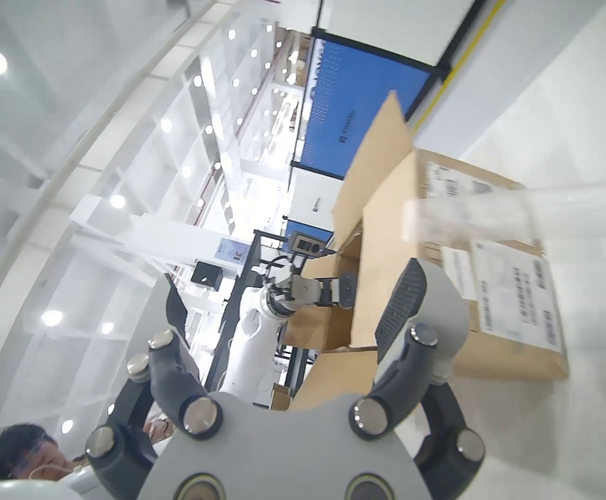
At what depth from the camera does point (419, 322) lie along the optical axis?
0.245 feet

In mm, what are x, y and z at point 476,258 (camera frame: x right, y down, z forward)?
(183, 5, 221)

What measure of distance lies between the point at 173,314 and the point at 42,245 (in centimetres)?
387.7

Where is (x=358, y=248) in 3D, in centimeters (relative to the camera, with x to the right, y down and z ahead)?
(14.0, -0.9, 50.2)

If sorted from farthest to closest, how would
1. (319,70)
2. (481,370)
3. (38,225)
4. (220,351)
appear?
(38,225)
(319,70)
(220,351)
(481,370)

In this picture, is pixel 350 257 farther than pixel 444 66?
No

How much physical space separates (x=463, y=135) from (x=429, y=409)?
177.9cm

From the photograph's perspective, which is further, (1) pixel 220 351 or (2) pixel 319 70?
(2) pixel 319 70

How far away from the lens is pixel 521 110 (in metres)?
0.280

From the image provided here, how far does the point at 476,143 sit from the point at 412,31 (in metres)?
1.890

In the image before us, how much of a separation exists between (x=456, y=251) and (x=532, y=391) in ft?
0.542

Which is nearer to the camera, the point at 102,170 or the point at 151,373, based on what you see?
the point at 151,373

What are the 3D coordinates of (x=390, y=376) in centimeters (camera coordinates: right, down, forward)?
(2.8, 3.5, 6.6)

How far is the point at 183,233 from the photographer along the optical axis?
12.919 feet

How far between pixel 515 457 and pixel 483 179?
306 millimetres

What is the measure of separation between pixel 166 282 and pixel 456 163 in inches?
13.27

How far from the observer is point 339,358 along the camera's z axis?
34.1cm

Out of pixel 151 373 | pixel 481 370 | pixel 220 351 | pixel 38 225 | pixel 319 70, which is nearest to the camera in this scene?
pixel 151 373

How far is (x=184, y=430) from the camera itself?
5.4 cm

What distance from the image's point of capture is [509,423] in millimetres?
228

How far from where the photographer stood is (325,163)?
274.4 cm

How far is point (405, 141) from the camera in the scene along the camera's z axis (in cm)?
27.9

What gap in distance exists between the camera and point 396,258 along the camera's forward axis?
24.0cm
